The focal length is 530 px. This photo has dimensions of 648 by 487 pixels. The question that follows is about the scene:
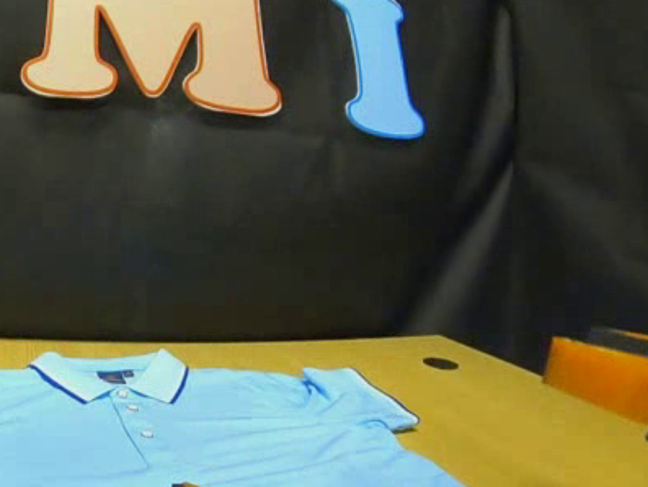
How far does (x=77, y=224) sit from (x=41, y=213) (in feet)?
0.152

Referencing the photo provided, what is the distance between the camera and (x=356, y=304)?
0.810 m

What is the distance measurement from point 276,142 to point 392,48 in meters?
0.300

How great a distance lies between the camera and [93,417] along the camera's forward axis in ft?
1.232

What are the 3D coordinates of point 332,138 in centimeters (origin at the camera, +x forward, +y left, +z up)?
(74.5, -2.0, 16.5)

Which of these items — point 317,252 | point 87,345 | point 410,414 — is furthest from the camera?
point 317,252

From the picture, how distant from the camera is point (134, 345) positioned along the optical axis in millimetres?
620

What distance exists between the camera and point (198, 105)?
0.624 meters

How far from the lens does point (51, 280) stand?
0.555 metres

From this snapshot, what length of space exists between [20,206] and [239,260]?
11.61 inches

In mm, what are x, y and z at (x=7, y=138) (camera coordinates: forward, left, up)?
(497, 343, 144)

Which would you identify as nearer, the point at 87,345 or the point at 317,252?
the point at 87,345

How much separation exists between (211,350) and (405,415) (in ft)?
0.956

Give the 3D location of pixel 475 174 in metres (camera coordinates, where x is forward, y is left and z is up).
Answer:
(0.941, -0.296, 0.139)

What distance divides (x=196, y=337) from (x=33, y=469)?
1.341 feet

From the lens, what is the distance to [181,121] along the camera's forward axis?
61.5cm

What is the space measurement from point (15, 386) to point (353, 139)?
1.926 feet

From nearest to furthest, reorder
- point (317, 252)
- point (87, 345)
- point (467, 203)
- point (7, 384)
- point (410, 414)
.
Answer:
point (7, 384), point (410, 414), point (87, 345), point (317, 252), point (467, 203)

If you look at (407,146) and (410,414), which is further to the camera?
(407,146)

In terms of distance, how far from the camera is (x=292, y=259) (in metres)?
0.740

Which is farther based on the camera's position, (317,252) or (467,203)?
(467,203)

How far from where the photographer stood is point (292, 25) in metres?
0.696

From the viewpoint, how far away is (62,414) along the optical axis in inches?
14.44
